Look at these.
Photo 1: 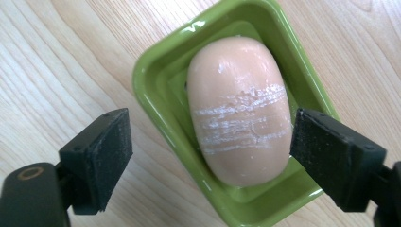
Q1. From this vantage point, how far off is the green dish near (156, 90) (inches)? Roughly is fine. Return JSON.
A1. {"answer_in": 5}

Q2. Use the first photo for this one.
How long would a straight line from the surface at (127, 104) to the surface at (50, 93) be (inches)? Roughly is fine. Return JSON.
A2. {"answer_in": 2}

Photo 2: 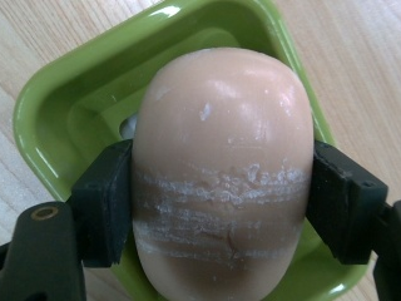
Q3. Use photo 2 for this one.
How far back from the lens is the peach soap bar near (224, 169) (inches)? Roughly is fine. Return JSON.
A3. {"answer_in": 3}

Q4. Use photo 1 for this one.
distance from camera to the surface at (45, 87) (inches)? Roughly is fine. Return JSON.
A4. {"answer_in": 6}

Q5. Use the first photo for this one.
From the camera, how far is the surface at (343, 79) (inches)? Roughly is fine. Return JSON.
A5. {"answer_in": 6}

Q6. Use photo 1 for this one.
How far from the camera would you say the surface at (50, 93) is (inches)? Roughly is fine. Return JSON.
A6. {"answer_in": 6}

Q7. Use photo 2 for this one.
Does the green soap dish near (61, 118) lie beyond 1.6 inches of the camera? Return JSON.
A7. {"answer": true}

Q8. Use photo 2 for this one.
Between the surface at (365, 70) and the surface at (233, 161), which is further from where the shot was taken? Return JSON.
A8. {"answer": "surface at (365, 70)"}

